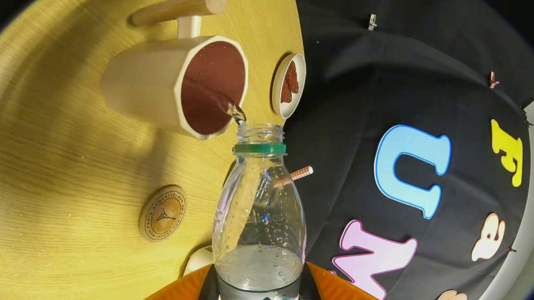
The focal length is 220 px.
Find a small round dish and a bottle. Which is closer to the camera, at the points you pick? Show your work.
Small round dish: at (289, 85), depth ≈ 56.1 cm
Bottle: at (259, 241), depth ≈ 11.0 cm
Depths: 11.0 < 56.1
Closer: bottle
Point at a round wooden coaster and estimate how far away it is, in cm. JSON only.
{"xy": [162, 213], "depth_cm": 26.5}
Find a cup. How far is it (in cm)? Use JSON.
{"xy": [177, 85], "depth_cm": 9.7}
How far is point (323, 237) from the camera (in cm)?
65.2
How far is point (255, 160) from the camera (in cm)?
11.5
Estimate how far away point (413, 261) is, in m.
0.564
